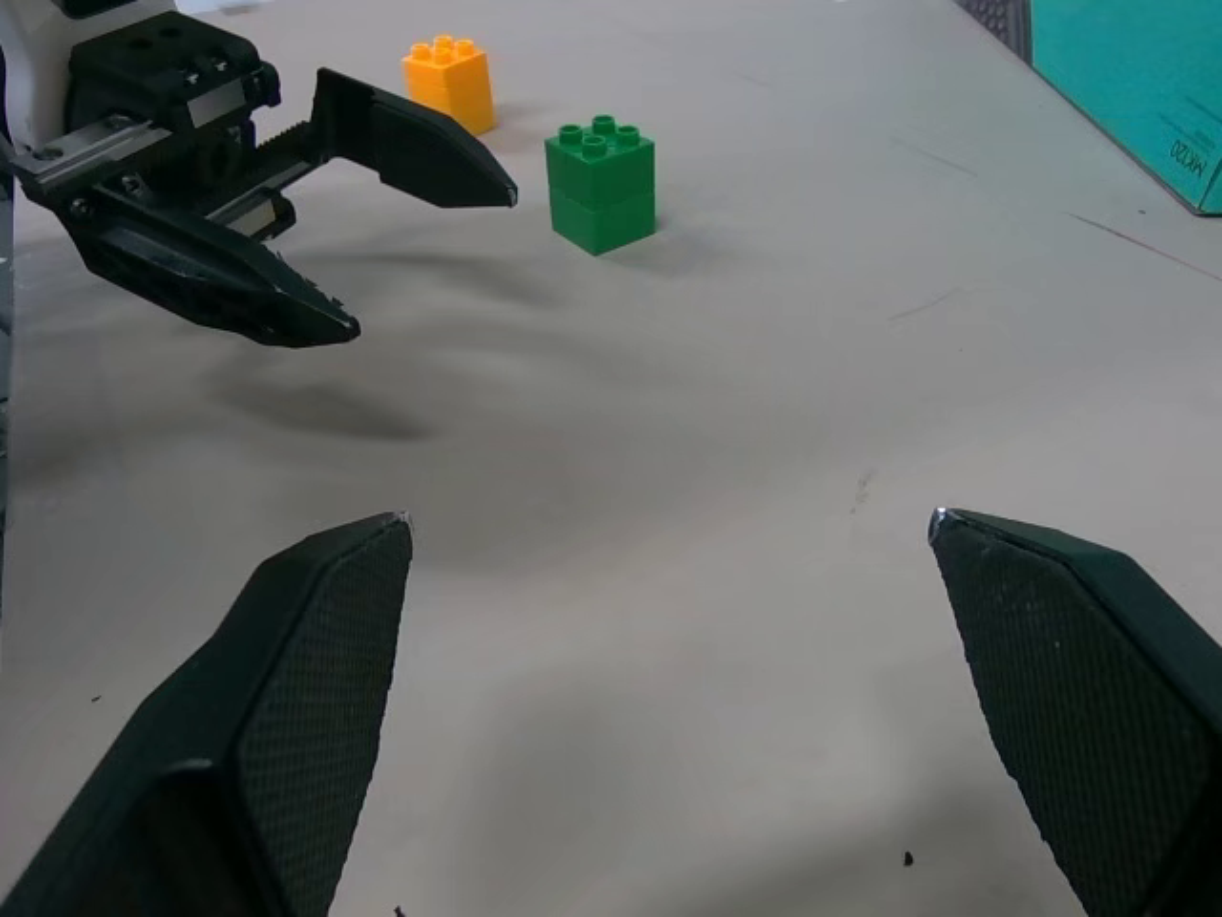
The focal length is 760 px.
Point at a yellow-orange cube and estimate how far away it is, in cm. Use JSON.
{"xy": [449, 86], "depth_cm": 35.4}
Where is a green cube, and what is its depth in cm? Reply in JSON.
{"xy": [602, 186], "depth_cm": 27.4}
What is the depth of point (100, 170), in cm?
17.7
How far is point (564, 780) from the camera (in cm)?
13.4
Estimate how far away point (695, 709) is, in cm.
14.6
